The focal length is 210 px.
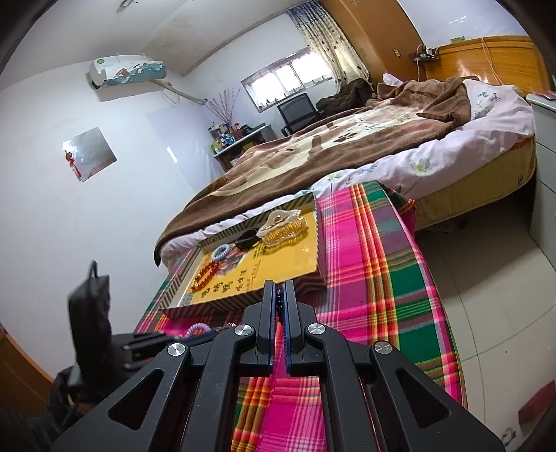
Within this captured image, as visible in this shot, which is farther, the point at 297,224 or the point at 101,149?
the point at 101,149

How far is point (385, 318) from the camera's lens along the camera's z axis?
7.08 inches

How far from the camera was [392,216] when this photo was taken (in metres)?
0.29

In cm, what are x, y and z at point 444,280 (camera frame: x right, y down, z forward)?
(61.6, 17.1, 59.4)

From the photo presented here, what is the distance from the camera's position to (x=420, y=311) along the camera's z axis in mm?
161

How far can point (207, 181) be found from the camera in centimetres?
233.8

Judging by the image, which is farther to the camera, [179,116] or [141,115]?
[179,116]

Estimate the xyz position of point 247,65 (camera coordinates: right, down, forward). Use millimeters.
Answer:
(-380, -2247, 2188)

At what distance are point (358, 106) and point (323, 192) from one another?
6.316ft

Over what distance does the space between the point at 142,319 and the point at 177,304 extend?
143mm

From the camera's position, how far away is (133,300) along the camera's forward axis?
1220 millimetres

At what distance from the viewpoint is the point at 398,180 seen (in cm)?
51.1

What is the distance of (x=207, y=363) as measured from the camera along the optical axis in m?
0.06

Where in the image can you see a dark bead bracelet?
(279, 301)

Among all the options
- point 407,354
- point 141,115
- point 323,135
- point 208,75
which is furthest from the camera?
point 208,75

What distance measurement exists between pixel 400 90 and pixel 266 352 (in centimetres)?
190.9

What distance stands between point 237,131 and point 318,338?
2953 millimetres

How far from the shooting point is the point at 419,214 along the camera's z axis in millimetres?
543
